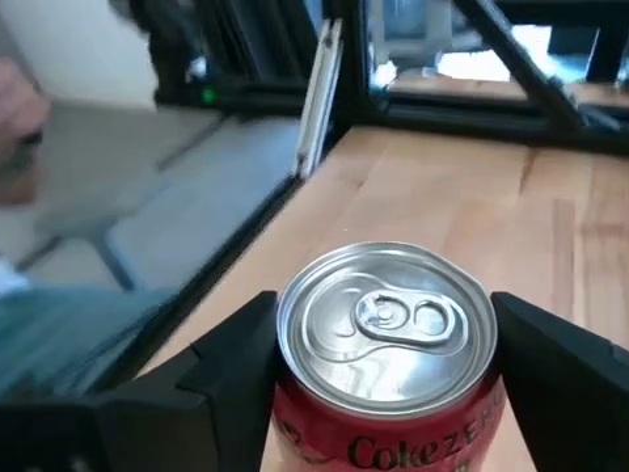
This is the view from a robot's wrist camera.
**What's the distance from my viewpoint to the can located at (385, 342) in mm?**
92 mm

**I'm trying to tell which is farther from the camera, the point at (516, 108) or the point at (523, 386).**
The point at (516, 108)

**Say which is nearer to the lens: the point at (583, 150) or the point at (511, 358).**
The point at (511, 358)

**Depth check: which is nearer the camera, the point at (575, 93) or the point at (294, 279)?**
The point at (294, 279)

